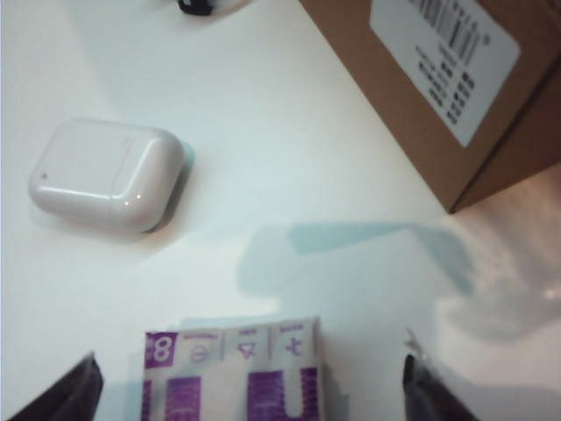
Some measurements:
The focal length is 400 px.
To line up with the cardboard box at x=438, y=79, the gripper must shift right.
The lateral move that lines the hand up with the small white oval case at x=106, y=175 is 0.058 m left.
The gripper's remaining advance to be level with the cardboard box is 0.057 m.
The remaining forward travel before the fingers are even with the small white oval case is 0.068 m.
For the arm to point straight at the cardboard box, its up/down shift in the gripper's own frame is 0.056 m up.
